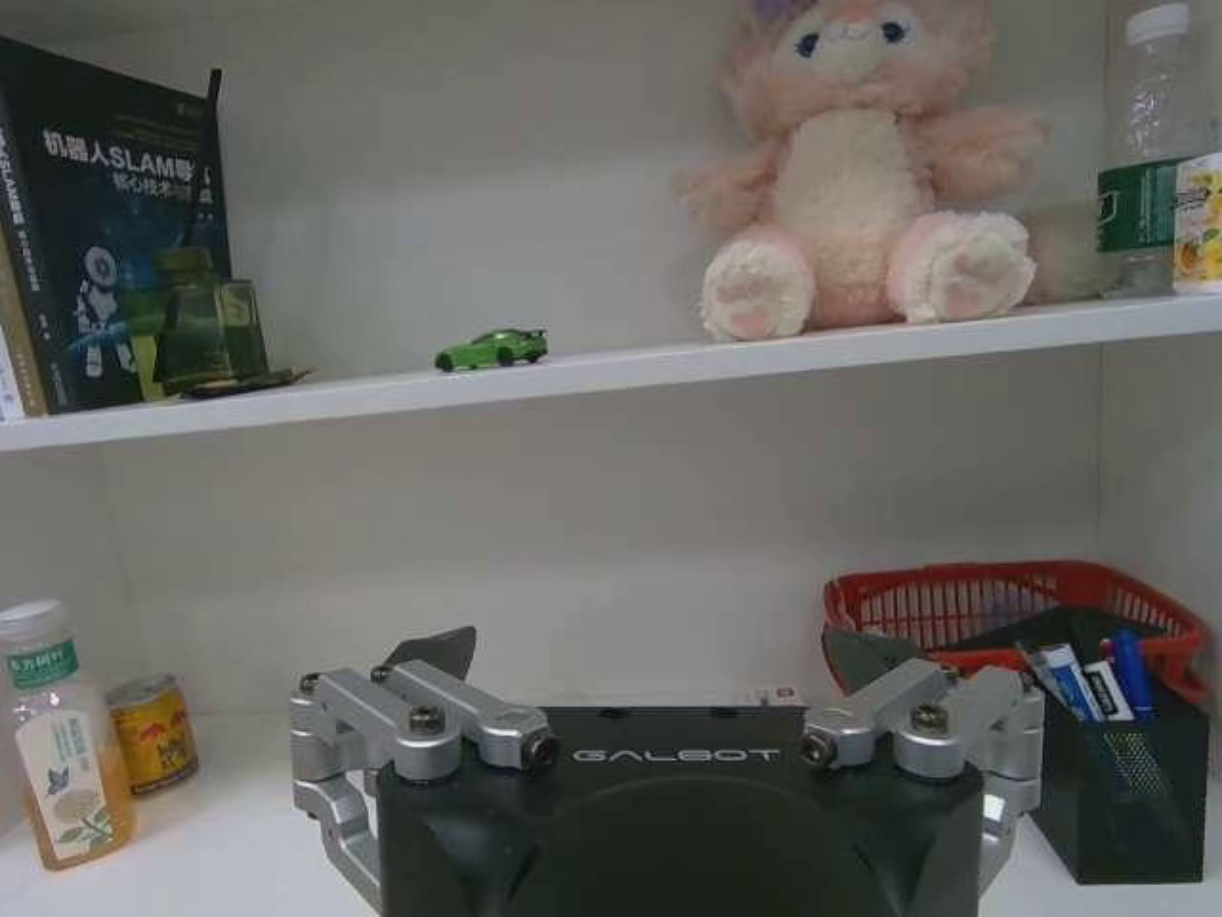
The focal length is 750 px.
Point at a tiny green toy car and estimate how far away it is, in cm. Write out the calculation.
Location: (493, 350)
Edges: (436, 356), (546, 342)
Apparent size = sqrt((546 - 436)^2 + (356 - 342)^2) = 111 px
Actual size ≈ 7.8 cm
Depth = focal length * actual size / apparent size = 750 * 7.8 / 111 = 52.7 cm
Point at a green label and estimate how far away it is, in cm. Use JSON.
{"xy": [44, 665], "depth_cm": 56.3}
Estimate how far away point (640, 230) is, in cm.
66.3
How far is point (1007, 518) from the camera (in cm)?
68.0
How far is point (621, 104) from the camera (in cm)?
64.3
